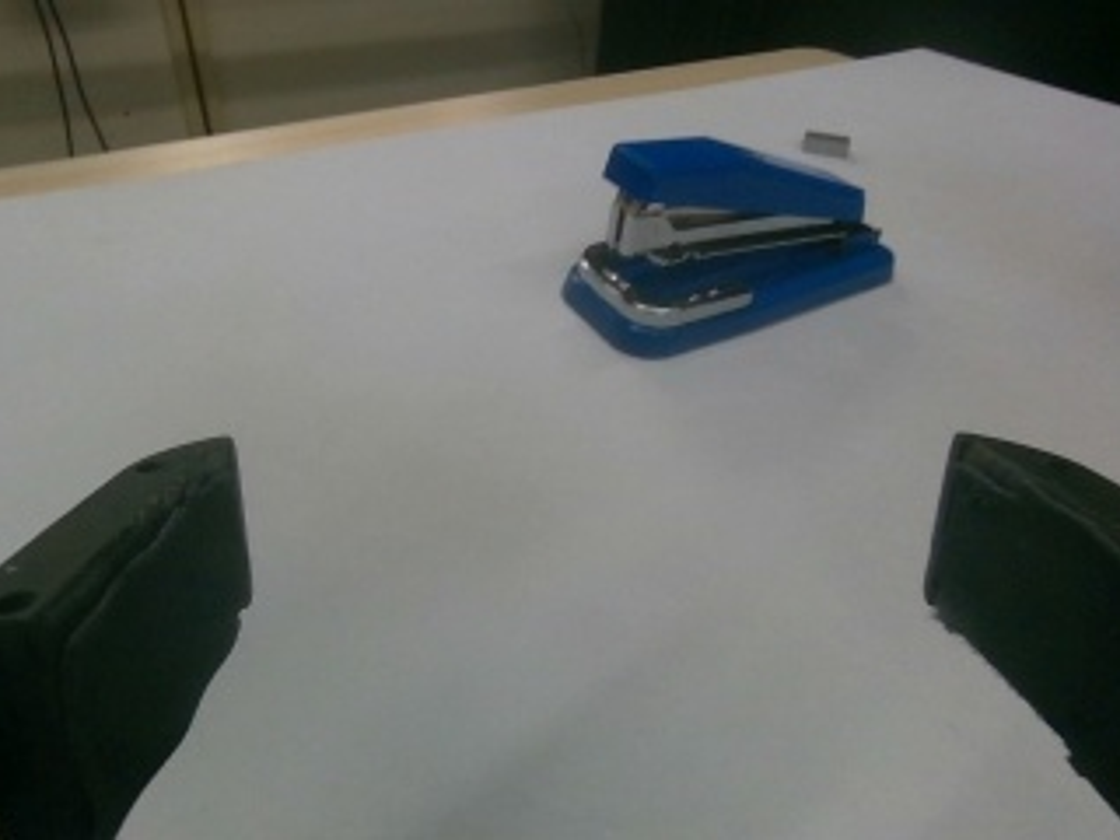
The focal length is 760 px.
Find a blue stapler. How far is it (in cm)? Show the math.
Position in the image: (740, 243)
Edges: (571, 274), (844, 184)
Apparent size = √((844 − 571)² + (274 − 184)²) = 287 px
Real size ≈ 10.7 cm
Distance from the camera = focal length × real size / apparent size = 760 × 10.7 / 287 = 28.3 cm
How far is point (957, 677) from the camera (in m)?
0.172
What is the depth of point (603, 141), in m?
0.409
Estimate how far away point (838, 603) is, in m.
0.186
